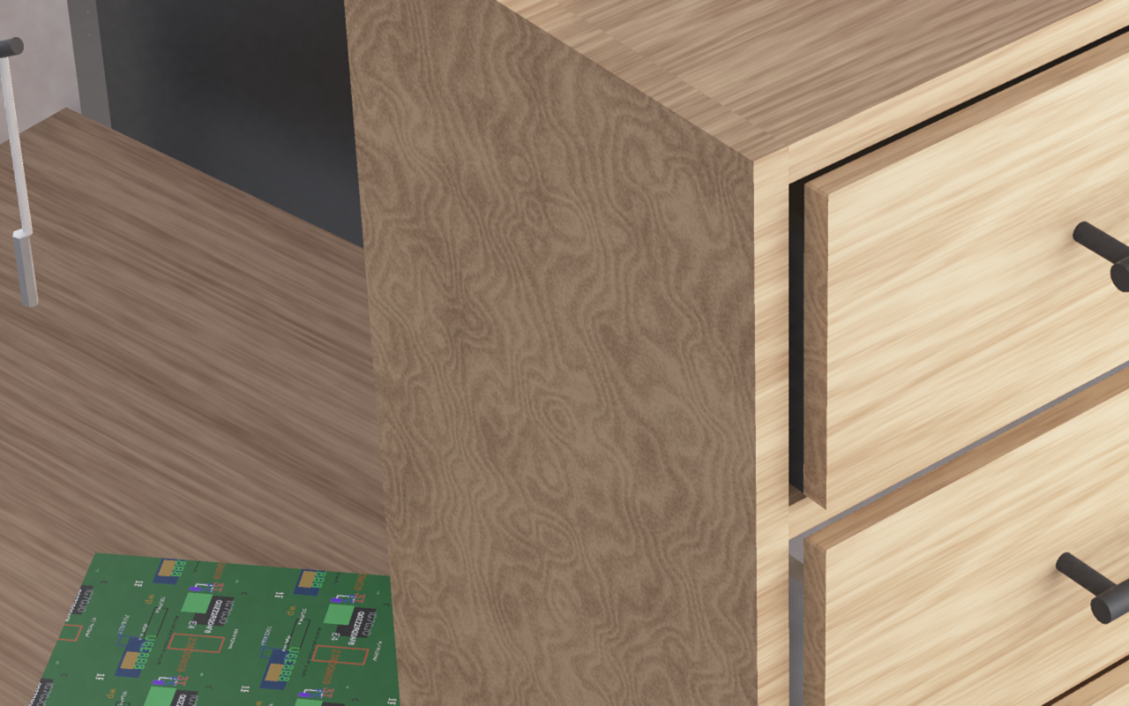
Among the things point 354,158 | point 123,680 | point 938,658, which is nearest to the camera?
point 938,658

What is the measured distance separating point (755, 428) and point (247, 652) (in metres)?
0.717

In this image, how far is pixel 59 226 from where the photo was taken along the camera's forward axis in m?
2.301

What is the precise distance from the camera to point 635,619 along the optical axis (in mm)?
1386

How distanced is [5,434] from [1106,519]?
0.891 metres

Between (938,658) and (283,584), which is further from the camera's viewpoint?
(283,584)

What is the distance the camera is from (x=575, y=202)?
4.281 ft

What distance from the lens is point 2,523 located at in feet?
6.754

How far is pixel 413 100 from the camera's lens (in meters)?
1.370

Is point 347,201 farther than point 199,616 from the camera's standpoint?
Yes

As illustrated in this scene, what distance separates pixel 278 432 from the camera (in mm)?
2118

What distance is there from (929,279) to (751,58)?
97 millimetres

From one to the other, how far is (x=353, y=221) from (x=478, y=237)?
0.988 meters

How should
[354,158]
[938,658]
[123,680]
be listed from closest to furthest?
[938,658] < [123,680] < [354,158]

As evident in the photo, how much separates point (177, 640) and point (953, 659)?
2.167 feet

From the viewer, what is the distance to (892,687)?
1365mm

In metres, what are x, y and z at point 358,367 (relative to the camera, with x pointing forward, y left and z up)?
(2.168, 0.119, -0.008)

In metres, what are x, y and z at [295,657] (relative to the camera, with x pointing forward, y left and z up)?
(1.929, 0.139, -0.157)

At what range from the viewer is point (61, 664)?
1931 mm

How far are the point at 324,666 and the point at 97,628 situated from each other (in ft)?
0.412

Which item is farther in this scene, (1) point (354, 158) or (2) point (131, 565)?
(1) point (354, 158)

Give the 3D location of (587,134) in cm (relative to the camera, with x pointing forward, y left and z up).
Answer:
(128.1, -0.8, 7.5)

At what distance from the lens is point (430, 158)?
1376 millimetres
